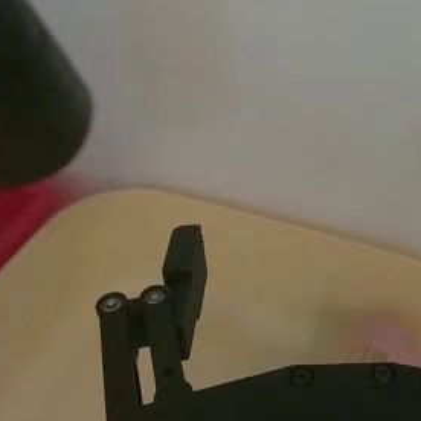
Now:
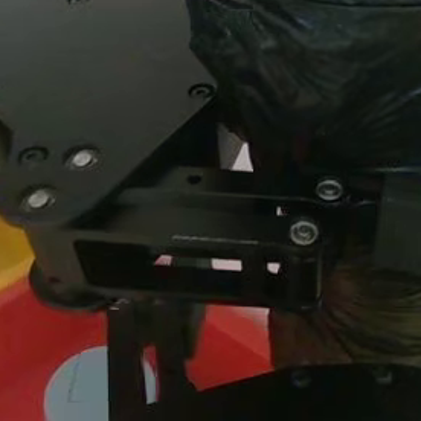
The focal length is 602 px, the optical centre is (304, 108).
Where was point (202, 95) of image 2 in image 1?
out of view
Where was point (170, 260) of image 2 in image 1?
on the gripper
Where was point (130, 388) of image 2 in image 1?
on the gripper
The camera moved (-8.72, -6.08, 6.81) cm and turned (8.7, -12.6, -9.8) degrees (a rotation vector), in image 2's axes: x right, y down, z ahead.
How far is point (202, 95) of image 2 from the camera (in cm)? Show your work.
Match in image 1: out of view, so can't triangulate
Estimated depth ≈ 13.0 cm
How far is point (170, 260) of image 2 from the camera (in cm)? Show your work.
Match in image 1: it moves with the camera, so can't triangulate
Estimated depth ≈ 11.2 cm
